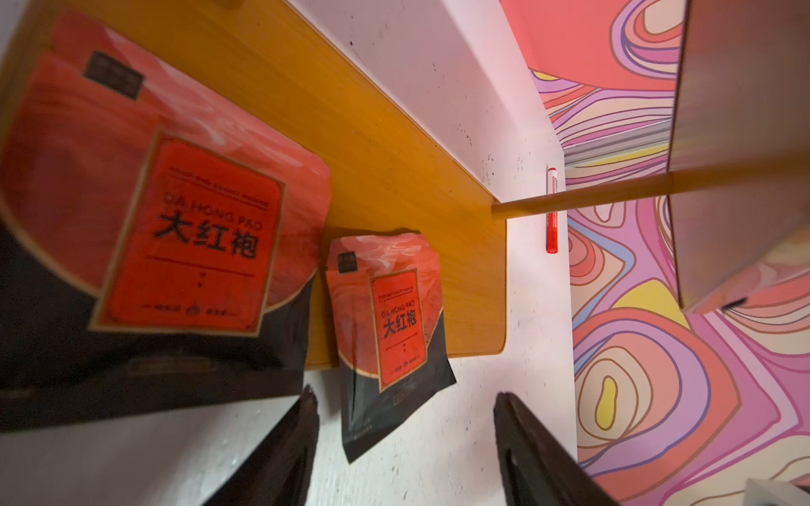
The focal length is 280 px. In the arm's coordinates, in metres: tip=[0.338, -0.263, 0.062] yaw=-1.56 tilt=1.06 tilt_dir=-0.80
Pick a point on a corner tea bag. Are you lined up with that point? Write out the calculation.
Corner tea bag: at (154, 211)
Spot straight below the gripper: (321, 384)
Error right in the picture ≈ -0.065 m
Error up in the picture ≈ 0.056 m
Picture right, in the arm's axes = (cos(yaw), sin(yaw)) = (cos(-1.56), sin(-1.56)) = (0.011, -1.000)
Picture up, in the arm's axes = (-sin(yaw), cos(yaw)) = (1.000, 0.011)
Move = error right × picture right + error up × picture up = -0.065 × (0.011, -1.000) + 0.056 × (1.000, 0.011) = (0.055, 0.066) m
Goal = tip + move = (0.338, -0.263) + (0.055, 0.066) = (0.393, -0.197) m
Distance to move = √(0.055² + 0.066²) = 0.086 m
Lined up (within 0.02 m)? 0.086 ≥ 0.02, so no
